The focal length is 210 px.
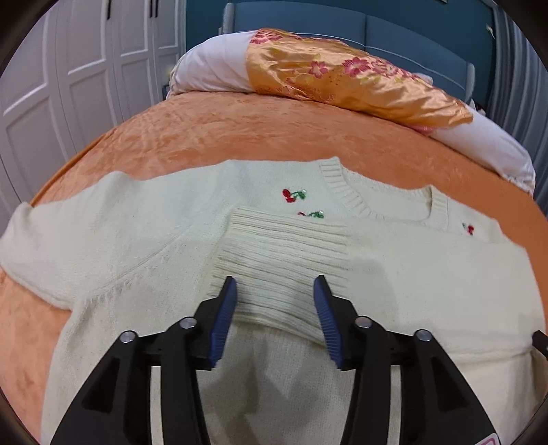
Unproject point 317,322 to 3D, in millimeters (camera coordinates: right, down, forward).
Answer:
(25, 55, 115)

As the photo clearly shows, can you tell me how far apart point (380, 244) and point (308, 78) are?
57.6cm

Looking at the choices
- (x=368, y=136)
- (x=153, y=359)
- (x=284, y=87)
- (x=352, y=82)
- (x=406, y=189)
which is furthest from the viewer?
(x=284, y=87)

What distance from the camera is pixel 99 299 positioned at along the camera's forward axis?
0.10 metres

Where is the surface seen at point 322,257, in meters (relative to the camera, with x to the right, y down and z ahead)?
(0.033, 0.020, 0.146)

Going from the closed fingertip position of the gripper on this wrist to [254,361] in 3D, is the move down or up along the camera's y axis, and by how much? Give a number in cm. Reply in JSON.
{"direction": "down", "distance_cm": 3.7}

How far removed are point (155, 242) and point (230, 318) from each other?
0.09 meters

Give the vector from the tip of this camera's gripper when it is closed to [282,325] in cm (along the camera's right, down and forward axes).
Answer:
(0.5, 2.1, -1.7)

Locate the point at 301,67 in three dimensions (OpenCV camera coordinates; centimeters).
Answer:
(7.8, -47.8, 48.7)

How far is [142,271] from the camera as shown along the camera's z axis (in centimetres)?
12.7

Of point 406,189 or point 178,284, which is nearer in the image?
point 178,284

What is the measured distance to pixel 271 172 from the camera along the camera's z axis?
0.714ft

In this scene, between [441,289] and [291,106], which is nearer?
[441,289]

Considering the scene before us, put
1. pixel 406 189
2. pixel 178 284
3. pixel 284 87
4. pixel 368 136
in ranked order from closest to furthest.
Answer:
pixel 178 284, pixel 406 189, pixel 368 136, pixel 284 87

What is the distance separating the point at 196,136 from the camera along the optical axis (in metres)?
0.32

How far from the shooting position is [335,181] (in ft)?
0.70

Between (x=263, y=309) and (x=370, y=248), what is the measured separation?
0.309ft

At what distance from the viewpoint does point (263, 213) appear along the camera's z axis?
171 mm

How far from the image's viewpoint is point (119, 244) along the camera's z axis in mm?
139

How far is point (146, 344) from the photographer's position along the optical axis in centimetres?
6.4

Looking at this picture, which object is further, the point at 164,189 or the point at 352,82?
the point at 352,82

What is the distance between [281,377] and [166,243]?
12.2cm

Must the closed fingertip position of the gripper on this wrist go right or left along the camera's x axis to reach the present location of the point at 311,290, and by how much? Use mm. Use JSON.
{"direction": "right", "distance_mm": 23}

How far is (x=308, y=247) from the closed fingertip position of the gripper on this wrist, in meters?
0.04

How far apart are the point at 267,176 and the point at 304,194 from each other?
0.142 feet

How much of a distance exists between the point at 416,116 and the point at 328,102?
0.901ft

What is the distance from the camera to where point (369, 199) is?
203 millimetres
